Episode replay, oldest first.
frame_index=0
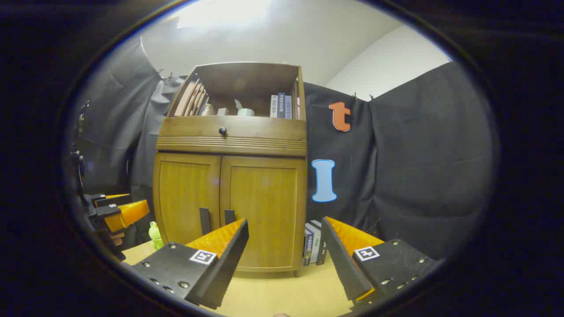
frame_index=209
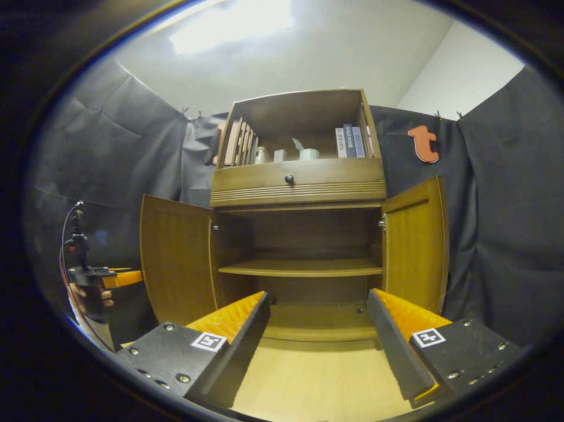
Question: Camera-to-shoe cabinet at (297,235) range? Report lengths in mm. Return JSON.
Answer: {"value_mm": 810}

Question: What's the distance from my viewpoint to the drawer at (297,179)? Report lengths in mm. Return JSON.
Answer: {"value_mm": 516}

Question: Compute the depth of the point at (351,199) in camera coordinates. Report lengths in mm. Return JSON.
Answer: {"value_mm": 473}

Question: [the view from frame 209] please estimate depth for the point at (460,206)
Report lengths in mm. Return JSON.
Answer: {"value_mm": 621}

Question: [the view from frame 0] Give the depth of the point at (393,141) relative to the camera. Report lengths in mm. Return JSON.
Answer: {"value_mm": 716}

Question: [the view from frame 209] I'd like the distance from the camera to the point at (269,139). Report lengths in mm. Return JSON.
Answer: {"value_mm": 933}

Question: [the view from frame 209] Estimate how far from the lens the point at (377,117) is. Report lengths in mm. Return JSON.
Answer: {"value_mm": 879}

